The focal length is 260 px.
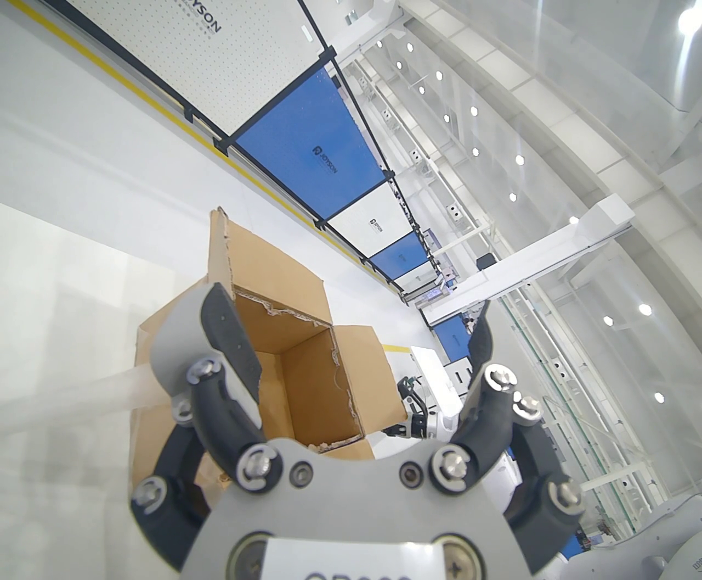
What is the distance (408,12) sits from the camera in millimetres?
6289

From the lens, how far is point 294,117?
7.020 feet

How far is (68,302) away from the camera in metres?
0.317

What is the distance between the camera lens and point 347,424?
0.480 m

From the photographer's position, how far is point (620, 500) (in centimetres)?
512.8

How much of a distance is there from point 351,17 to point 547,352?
9.103 meters

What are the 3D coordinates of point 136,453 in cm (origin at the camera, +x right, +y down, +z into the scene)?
(-26.8, 20.0, 30.1)

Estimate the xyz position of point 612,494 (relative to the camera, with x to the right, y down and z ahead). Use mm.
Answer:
(5854, 4642, 5239)

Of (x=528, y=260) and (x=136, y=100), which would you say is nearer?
(x=136, y=100)

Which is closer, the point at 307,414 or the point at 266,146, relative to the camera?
the point at 307,414

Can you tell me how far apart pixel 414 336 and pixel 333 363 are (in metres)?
4.729

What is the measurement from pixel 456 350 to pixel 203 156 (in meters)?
5.878

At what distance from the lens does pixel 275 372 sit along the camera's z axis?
58.4cm

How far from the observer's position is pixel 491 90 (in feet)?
19.050

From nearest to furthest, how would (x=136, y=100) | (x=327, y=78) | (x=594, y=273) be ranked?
(x=136, y=100), (x=327, y=78), (x=594, y=273)

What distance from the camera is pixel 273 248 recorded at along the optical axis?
0.513 meters

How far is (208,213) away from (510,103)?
22.632 feet

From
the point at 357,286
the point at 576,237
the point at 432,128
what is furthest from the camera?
the point at 432,128

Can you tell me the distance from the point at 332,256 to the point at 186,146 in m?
1.850

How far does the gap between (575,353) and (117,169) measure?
847.0cm

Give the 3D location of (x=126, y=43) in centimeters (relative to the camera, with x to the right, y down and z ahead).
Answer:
(-135.9, -146.3, 137.8)

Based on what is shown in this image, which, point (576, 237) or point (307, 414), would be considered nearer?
point (307, 414)

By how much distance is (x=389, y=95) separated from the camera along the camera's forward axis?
7073 millimetres
